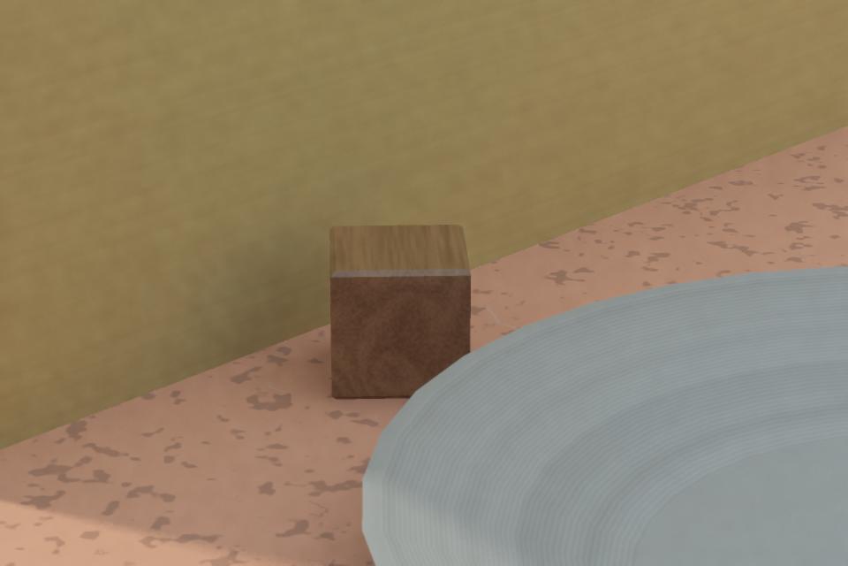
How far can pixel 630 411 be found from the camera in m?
0.483

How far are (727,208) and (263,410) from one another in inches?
6.81

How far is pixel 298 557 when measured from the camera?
0.448 meters

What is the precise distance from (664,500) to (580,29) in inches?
6.74

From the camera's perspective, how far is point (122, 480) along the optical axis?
18.85 inches

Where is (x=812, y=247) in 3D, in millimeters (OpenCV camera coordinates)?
(98, -9, 604)

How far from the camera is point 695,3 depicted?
62.9cm

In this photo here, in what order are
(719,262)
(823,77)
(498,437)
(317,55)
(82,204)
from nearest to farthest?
1. (498,437)
2. (82,204)
3. (317,55)
4. (719,262)
5. (823,77)

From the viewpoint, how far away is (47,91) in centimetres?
47.7

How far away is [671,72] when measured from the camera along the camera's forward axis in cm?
62.9

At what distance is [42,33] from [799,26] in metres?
0.266

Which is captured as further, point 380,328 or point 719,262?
point 719,262

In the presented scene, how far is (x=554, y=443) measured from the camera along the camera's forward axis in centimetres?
46.6

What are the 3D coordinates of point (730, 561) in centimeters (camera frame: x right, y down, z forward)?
(5.6, 5.1, 43.9)

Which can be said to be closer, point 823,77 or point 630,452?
point 630,452

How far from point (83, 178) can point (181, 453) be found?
2.35 inches

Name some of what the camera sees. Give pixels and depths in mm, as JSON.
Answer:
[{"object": "cube", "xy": [397, 307], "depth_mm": 508}]

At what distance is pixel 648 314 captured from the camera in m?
0.508
